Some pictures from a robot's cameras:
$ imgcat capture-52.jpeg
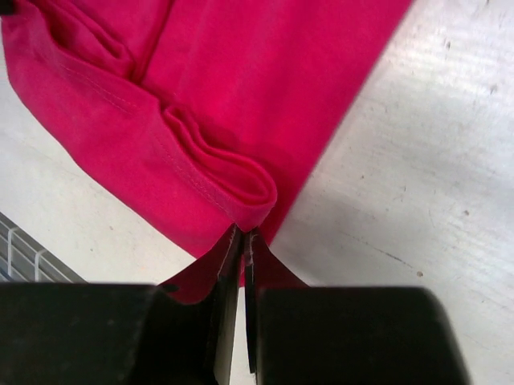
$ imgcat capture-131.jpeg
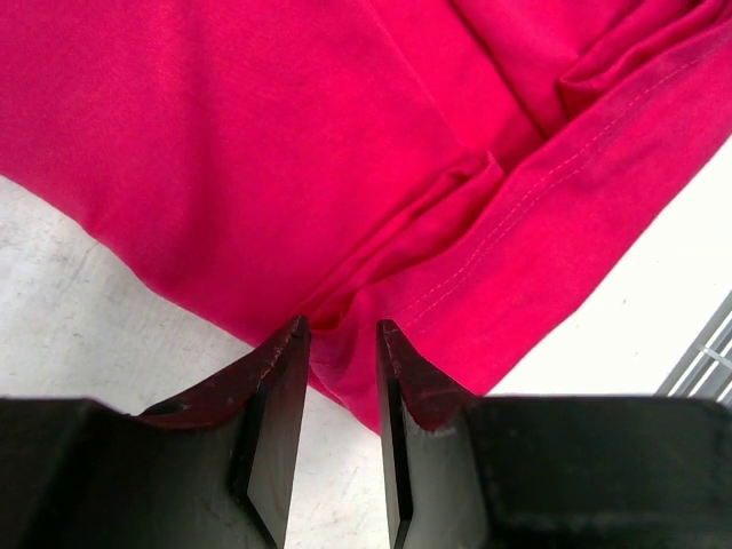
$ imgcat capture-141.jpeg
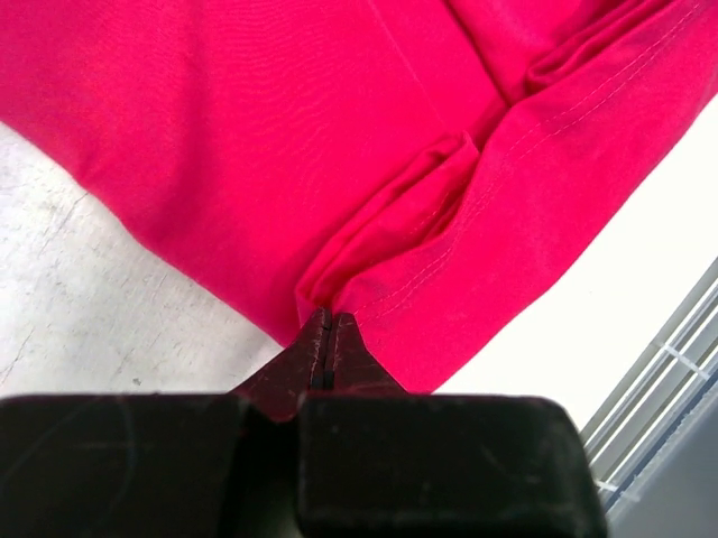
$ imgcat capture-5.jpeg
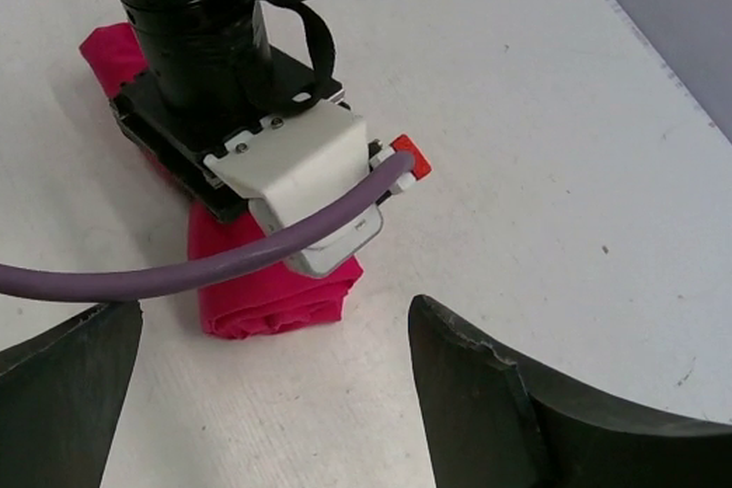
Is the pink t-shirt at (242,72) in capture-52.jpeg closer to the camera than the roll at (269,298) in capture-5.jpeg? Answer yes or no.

yes

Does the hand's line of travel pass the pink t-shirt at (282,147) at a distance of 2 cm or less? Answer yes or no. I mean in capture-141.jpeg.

no

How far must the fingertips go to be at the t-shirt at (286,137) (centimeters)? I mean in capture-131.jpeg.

6.4 cm

